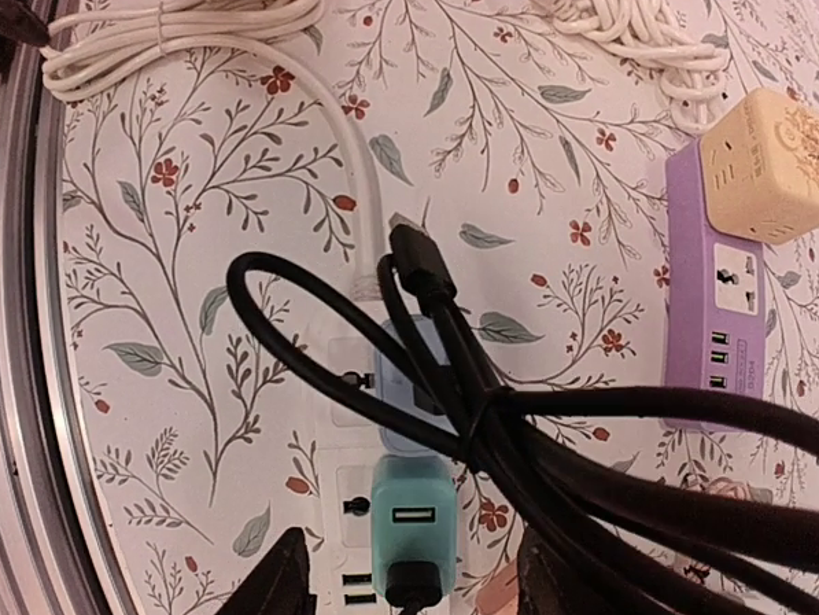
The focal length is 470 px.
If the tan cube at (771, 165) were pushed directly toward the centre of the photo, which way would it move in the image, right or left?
Left

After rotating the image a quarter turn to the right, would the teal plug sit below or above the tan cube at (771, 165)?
Above

